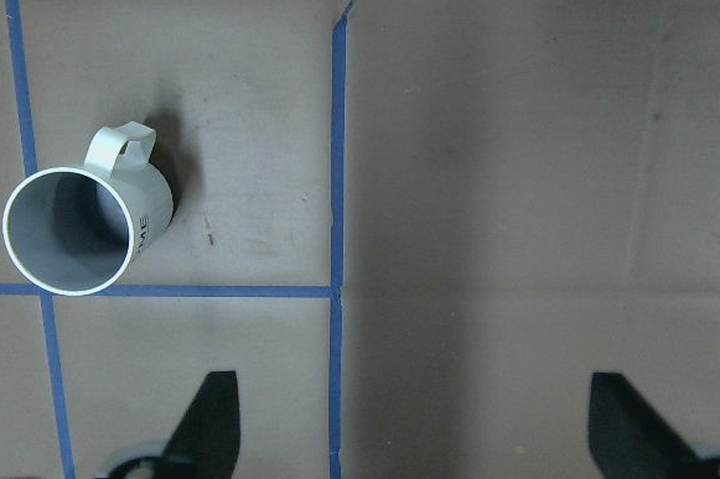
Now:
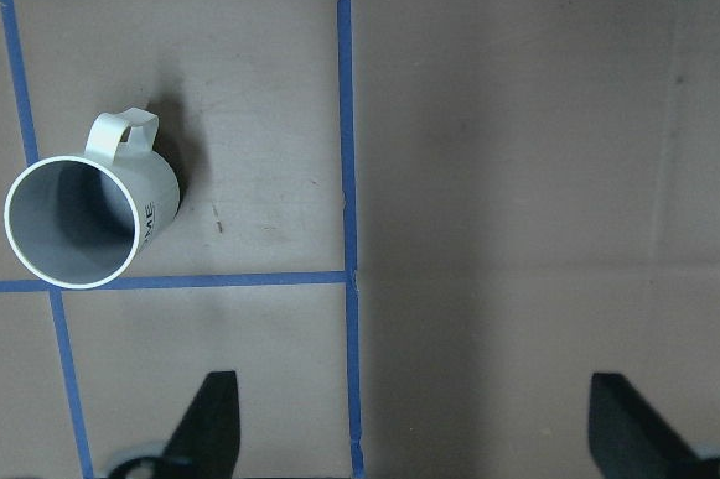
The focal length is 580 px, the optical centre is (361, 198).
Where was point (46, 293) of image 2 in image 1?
[37, 298]
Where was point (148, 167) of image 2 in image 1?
[143, 180]
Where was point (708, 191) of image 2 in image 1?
[680, 222]
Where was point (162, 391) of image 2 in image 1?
[147, 397]
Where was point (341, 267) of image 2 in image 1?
[327, 283]
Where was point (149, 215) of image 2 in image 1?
[143, 227]
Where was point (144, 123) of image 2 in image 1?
[142, 137]
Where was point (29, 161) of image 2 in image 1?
[28, 171]
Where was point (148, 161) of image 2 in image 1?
[143, 174]
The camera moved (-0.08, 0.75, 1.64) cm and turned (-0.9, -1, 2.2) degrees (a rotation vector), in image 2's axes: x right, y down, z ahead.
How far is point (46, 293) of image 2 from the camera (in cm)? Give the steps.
Match in image 1: (37, 298)
Lens distortion: small
With the camera's turn undone = (37, 298) rotated by (0.9, 1, -2.2) degrees = (55, 300)
Parallax in x = 55 − 46 = 9 px, too small to triangulate
Depth ≈ 46.9 cm
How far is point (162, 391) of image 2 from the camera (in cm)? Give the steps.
Match in image 1: (147, 397)
Lens distortion: small
With the camera's turn undone = (147, 397) rotated by (0.9, 1, -2.2) degrees = (167, 393)
Parallax in x = 167 − 162 = 5 px, too small to triangulate
Depth ≈ 49.2 cm
